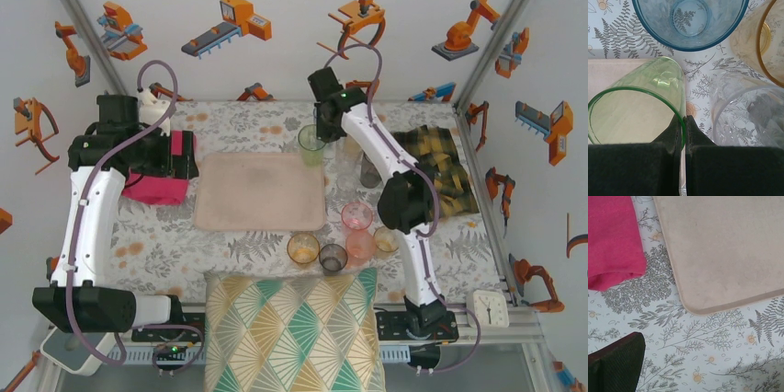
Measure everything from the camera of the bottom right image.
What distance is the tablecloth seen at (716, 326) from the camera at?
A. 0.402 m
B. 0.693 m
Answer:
A
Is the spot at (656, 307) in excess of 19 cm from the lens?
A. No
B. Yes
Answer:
B
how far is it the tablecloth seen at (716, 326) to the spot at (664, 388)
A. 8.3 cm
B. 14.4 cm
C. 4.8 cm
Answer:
B
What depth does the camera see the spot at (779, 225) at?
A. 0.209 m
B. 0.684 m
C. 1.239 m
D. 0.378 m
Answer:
D
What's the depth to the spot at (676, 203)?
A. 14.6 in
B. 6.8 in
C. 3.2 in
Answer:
A
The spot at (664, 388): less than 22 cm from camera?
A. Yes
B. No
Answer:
B
